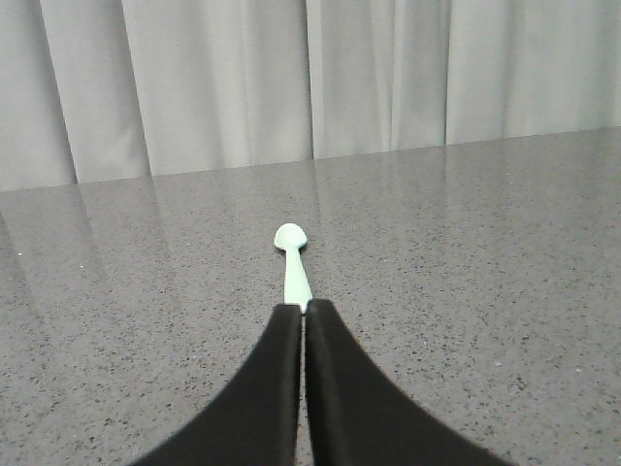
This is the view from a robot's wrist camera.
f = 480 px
Who is nearer to the camera, point (x=60, y=248) or point (x=226, y=324)?
Point (x=226, y=324) sits closer.

Who is nearer to the camera, point (x=400, y=74) or point (x=39, y=364)?
Point (x=39, y=364) sits closer.

Who is nearer to the camera, point (x=490, y=411) or point (x=171, y=132)?
Point (x=490, y=411) sits closer.

Roughly how far is point (x=171, y=132) from point (x=103, y=430) in the actual scene, in centimetres?
Just about 57.7 cm.

Tell me if point (x=103, y=430) is nearer to the camera than 10 cm. (yes/no)
no

Based on this photo, what's the distance between point (x=400, y=74) and point (x=490, y=411), in centimetres?
It comes to 61.4 cm.

Measure how far point (x=39, y=364) and point (x=226, y=324) are from each other. Answer in centimetres.
Somewhere around 12.9 cm.

